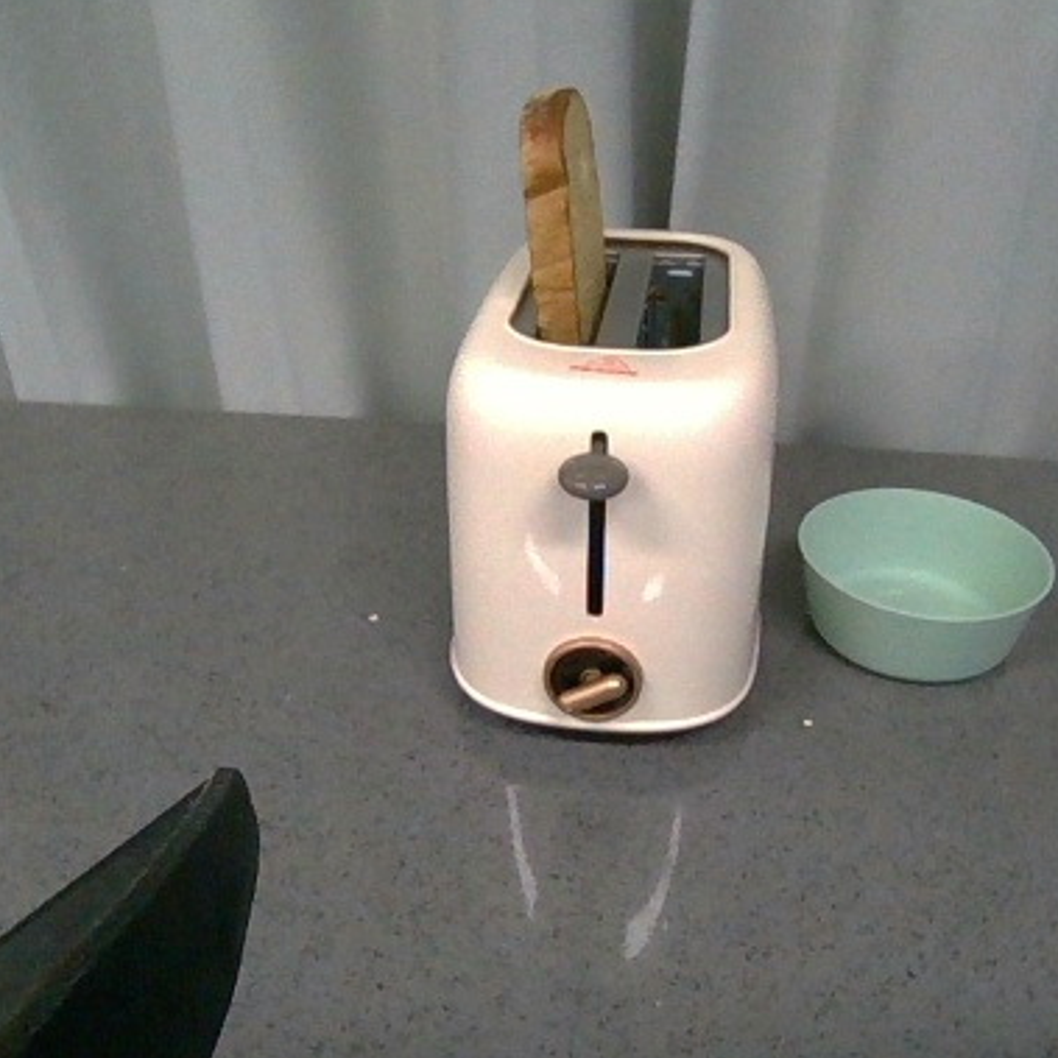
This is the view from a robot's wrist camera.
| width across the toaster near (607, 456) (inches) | 4.8 |
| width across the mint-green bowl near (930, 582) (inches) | 4.5 |
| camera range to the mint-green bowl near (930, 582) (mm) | 581 |
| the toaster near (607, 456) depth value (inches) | 15.4 |
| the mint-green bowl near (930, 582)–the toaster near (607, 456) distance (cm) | 25.9 |
